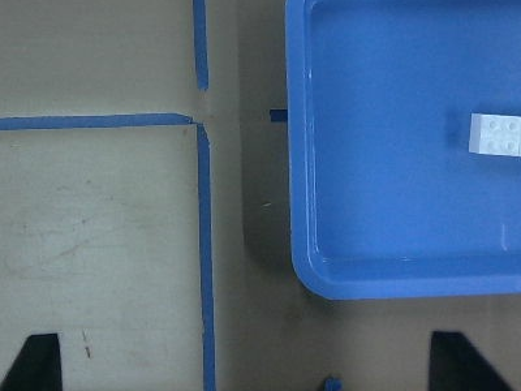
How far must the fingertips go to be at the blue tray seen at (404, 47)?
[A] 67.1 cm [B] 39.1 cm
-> [B] 39.1 cm
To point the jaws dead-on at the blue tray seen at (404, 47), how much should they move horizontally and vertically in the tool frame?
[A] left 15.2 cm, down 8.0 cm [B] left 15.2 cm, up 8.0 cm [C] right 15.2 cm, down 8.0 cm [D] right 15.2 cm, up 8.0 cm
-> [D] right 15.2 cm, up 8.0 cm
